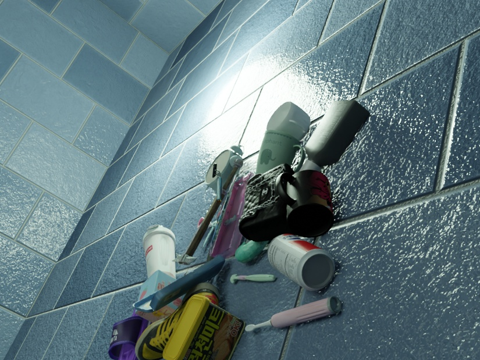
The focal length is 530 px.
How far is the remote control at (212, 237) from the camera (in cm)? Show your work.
Edges: (216, 219), (208, 261)
Actual span across the line of sight ≈ 10.2 cm
Apparent span = √((216 − 208)² + (261 − 219)²) = 43 px
Depth = focal length × actual span / apparent span = 530 × 10.2 / 43 = 125.7 cm
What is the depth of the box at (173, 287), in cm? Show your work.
Edges: (138, 310), (225, 260)
Actual span across the line of sight ≈ 21.9 cm
Apparent span = √((225 − 138)² + (310 − 260)²) = 100 px
Depth = focal length × actual span / apparent span = 530 × 21.9 / 100 = 116.1 cm
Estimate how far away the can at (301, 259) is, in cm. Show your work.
Edges: (269, 243), (332, 279)
Actual span across the line of sight ≈ 12.4 cm
Apparent span = √((332 − 269)² + (279 − 243)²) = 73 px
Depth = focal length × actual span / apparent span = 530 × 12.4 / 73 = 90.0 cm
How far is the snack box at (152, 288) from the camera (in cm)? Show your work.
Edges: (158, 270), (158, 320)
Actual span across the line of sight ≈ 12.0 cm
Apparent span = 320 − 270 = 50 px
Depth = focal length × actual span / apparent span = 530 × 12.0 / 50 = 127.2 cm
